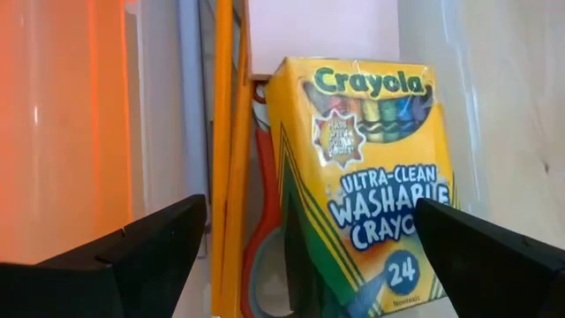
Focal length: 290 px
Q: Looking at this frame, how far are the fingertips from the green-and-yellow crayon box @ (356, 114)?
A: The gap between the jaw tips and the green-and-yellow crayon box @ (356, 114) is about 1.6 inches.
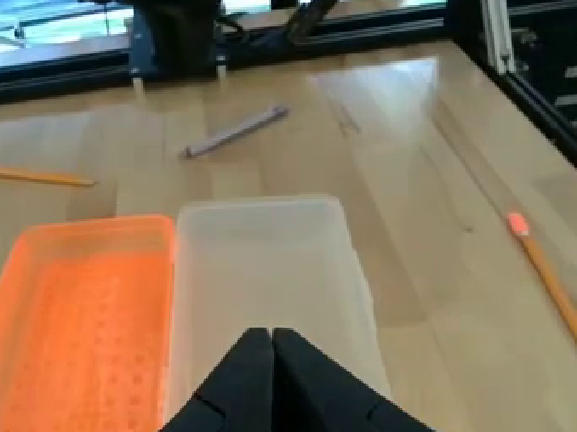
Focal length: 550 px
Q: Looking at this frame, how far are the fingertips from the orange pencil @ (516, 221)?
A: The gap between the jaw tips and the orange pencil @ (516, 221) is about 16.4 inches.
